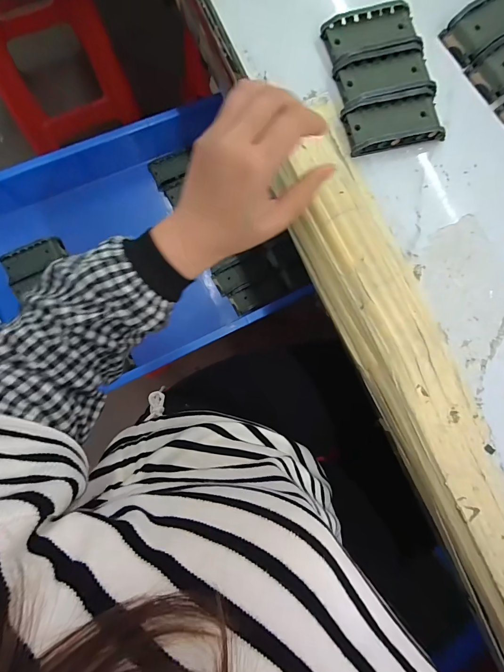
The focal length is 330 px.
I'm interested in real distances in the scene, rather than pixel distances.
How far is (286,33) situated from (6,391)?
1.319 ft

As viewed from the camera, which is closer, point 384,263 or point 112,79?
point 384,263

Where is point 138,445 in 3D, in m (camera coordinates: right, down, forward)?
(-0.113, 0.109, 0.326)

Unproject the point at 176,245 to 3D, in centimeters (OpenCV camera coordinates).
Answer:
(-5.9, -7.0, 25.4)

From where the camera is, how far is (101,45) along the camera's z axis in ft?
2.669

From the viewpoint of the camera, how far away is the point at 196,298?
0.576m

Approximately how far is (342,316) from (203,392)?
0.229m

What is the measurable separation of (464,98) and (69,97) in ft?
4.267

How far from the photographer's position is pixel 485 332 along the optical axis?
0.304 metres

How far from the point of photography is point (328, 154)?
12.00 inches

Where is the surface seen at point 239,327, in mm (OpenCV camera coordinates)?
(-19, -14, 521)

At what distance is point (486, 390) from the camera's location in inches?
11.72

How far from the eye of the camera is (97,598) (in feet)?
0.385

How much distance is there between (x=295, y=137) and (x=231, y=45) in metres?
0.179

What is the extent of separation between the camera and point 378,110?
0.990 feet

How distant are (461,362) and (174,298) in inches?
10.52

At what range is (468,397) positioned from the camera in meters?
0.296

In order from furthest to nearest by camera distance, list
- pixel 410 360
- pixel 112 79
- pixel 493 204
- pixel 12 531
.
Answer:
pixel 112 79
pixel 493 204
pixel 410 360
pixel 12 531

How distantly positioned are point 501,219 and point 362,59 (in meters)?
0.201

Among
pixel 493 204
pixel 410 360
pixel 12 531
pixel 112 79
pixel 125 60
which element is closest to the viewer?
pixel 12 531

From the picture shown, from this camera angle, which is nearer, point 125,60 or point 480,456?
point 480,456

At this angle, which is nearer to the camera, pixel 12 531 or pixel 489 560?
pixel 12 531

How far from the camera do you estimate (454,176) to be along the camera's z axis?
31.7 cm
